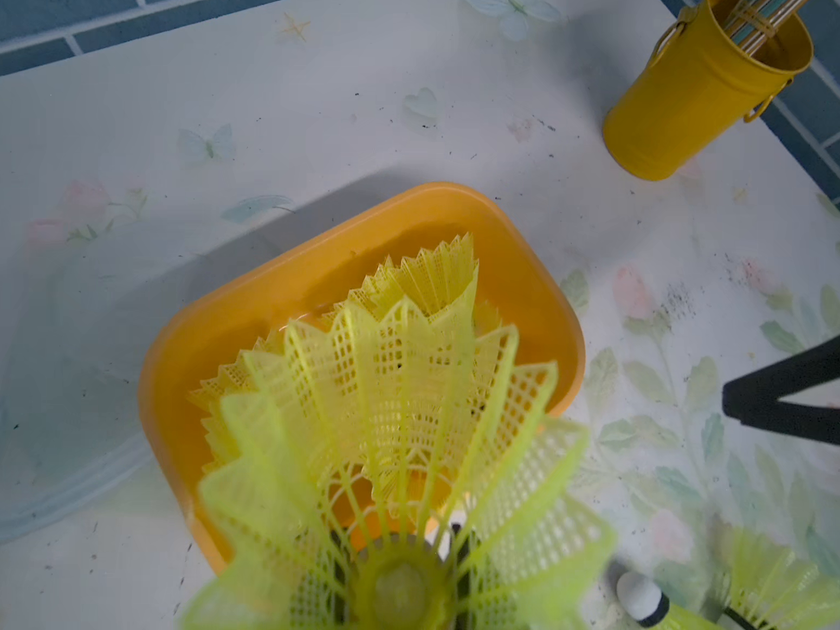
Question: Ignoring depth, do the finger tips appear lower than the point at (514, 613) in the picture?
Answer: No.

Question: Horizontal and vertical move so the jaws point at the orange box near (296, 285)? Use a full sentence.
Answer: In the wrist camera view, aligning the jaws with the orange box takes a move of 6.7 centimeters left and 0.2 centimeters up.

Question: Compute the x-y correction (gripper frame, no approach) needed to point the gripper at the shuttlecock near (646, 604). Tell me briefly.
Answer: It's 16.4 centimeters right and 17.2 centimeters down.

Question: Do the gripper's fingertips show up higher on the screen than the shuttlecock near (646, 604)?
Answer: Yes.

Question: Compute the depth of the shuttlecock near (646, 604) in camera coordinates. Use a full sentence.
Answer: Looking through the camera, the shuttlecock near (646, 604) is about 23.9 centimeters away.

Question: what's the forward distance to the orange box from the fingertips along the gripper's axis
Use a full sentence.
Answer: Counting only the direction the gripper points, the orange box is ahead of the jaw tips by 16.3 centimeters.

